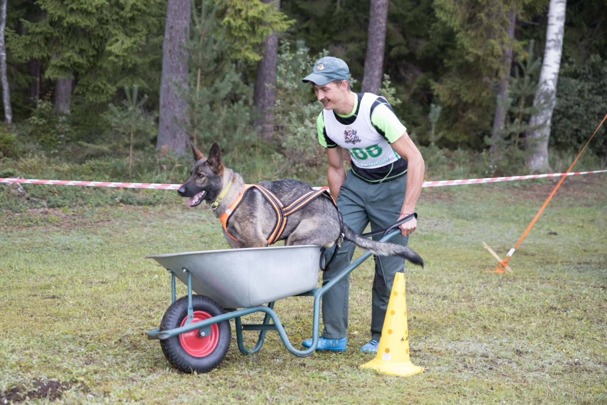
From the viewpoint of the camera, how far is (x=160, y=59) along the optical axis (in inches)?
687

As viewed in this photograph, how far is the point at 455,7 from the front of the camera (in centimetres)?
1491

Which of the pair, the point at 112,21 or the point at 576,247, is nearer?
the point at 576,247

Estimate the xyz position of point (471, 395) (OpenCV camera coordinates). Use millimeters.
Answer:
(920, 1053, 3055)

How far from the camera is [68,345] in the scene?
11.4ft

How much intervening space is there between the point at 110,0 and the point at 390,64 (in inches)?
388

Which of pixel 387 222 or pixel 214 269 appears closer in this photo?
pixel 214 269

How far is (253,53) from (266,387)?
10238 mm

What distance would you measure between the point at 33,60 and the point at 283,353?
19670 mm

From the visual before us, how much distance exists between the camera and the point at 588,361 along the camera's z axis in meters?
3.64

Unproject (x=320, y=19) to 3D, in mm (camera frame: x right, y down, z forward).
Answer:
(584, -6329, 19344)

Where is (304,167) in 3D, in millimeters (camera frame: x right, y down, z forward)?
(20, -740, 11852)

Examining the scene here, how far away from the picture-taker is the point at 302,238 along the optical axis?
3.63m

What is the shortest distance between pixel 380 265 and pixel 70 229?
5.44m

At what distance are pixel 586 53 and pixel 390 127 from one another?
16.9m

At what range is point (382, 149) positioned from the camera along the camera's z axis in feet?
11.7

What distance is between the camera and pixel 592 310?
15.9 feet

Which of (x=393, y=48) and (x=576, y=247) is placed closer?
(x=576, y=247)

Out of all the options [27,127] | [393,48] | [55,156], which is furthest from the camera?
[393,48]

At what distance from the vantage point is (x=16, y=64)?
1980 cm

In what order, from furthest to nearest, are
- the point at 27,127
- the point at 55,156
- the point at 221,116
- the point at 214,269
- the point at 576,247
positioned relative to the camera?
1. the point at 27,127
2. the point at 55,156
3. the point at 221,116
4. the point at 576,247
5. the point at 214,269

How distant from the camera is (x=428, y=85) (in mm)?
19234

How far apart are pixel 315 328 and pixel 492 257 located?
4689mm
